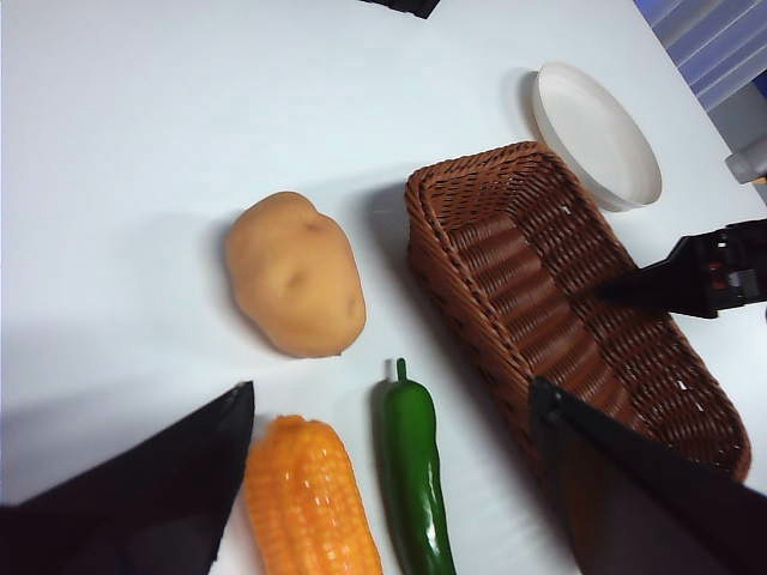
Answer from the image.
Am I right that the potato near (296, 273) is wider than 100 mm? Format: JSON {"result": false}
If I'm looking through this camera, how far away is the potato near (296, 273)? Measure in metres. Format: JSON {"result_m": 0.269}
